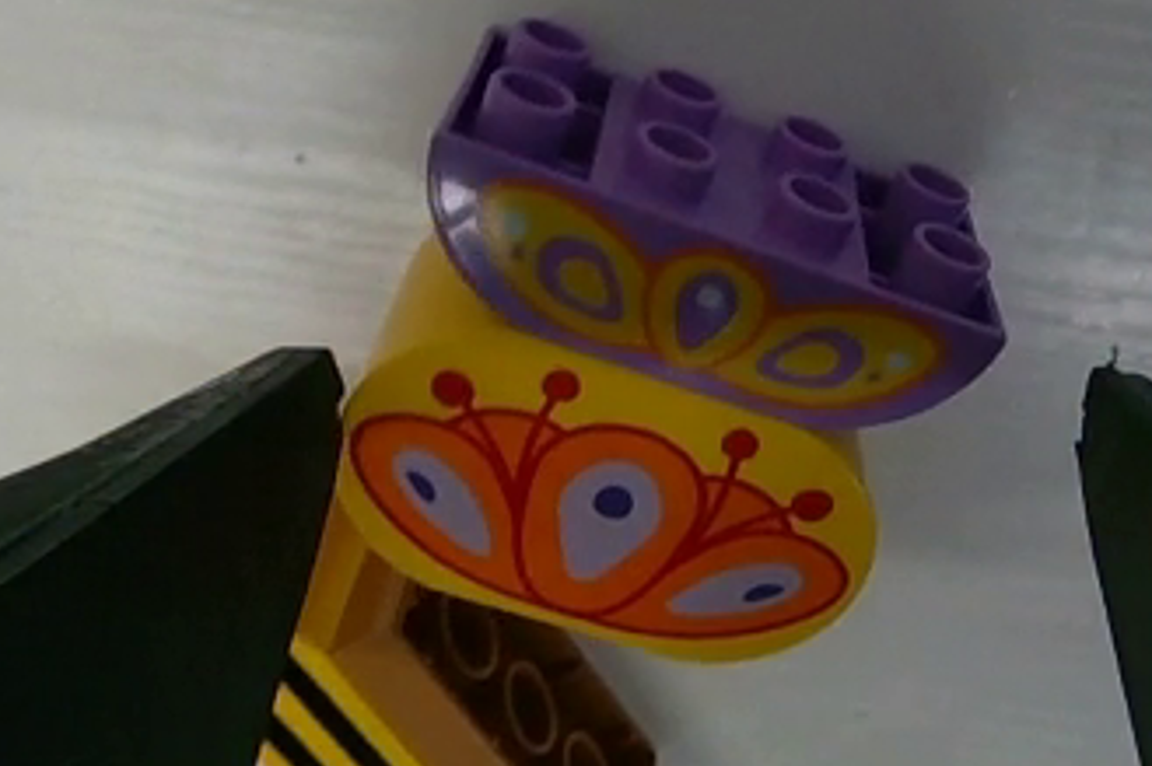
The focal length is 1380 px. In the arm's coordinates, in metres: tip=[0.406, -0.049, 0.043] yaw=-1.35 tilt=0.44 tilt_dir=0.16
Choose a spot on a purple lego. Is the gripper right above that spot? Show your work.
Purple lego: at (674, 236)
Where the gripper would land: (700, 393)
Gap right in the image ~ -0.002 m
Gap up in the image ~ 0.019 m
Image right, in the arm's axes = (cos(yaw), sin(yaw)) = (cos(-1.35), sin(-1.35)) = (0.219, -0.976)
Image up, in the arm's axes = (-sin(yaw), cos(yaw)) = (0.976, 0.219)
Move = gap right * image right + gap up * image up = -0.002 * (0.219, -0.976) + 0.019 * (0.976, 0.219) = (0.018, 0.006) m
New position = tip + move = (0.406, -0.049) + (0.018, 0.006) = (0.424, -0.043) m
Distance to move = sqrt(0.018**2 + 0.006**2) = 0.019 m
Lined up (within 0.02 m)? 0.019 < 0.02, so yes
